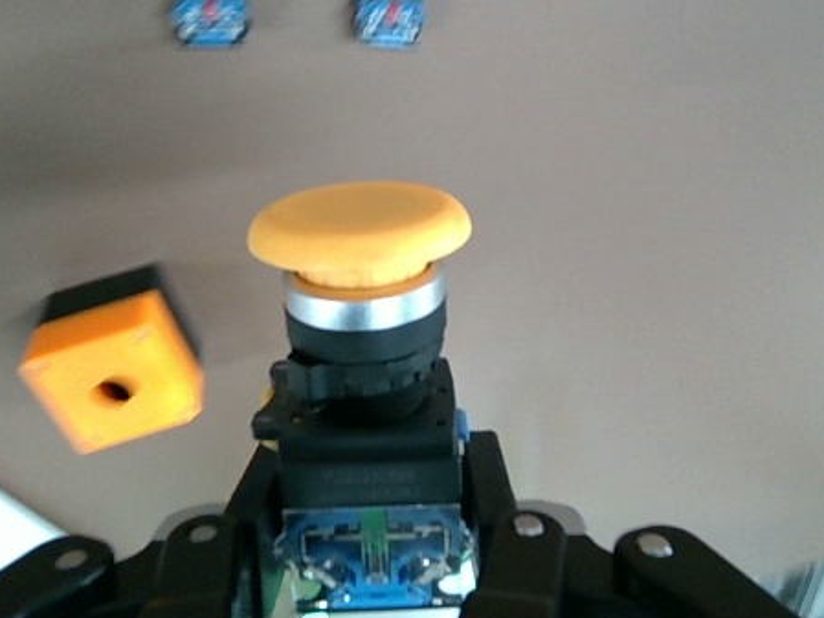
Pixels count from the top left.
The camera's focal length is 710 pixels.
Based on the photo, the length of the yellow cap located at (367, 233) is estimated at 4 cm.
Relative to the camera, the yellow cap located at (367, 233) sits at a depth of 13 cm.
